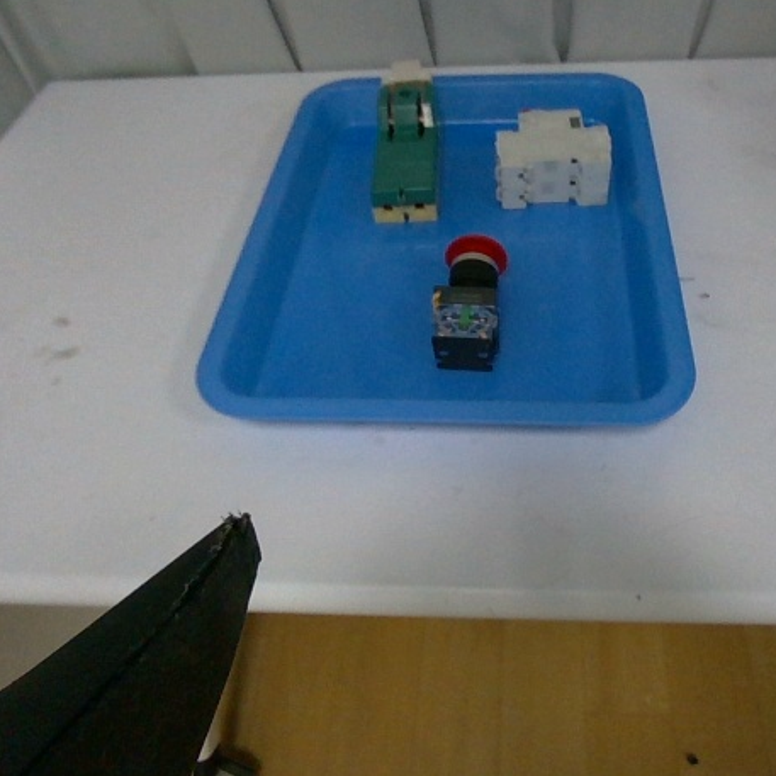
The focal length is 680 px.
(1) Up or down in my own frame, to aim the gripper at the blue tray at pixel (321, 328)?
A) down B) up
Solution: A
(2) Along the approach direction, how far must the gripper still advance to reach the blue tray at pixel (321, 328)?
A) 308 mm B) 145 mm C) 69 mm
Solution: A
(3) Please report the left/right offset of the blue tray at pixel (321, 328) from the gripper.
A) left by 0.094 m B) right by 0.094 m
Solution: A
